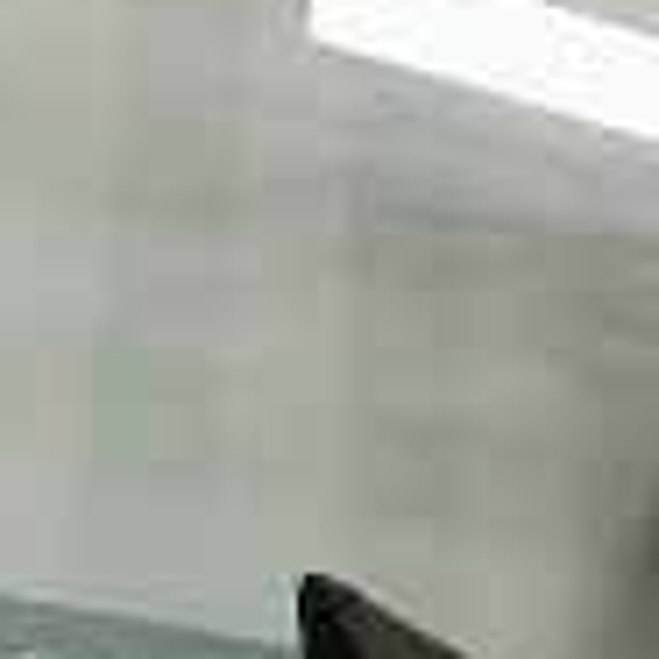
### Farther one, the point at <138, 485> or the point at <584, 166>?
point at <584, 166>

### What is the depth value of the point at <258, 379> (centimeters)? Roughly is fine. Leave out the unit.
50

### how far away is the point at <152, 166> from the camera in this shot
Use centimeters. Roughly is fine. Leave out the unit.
51

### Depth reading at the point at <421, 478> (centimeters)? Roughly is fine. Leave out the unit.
51

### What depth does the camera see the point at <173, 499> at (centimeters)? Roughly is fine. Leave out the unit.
47

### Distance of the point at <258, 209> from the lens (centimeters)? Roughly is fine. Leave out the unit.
52

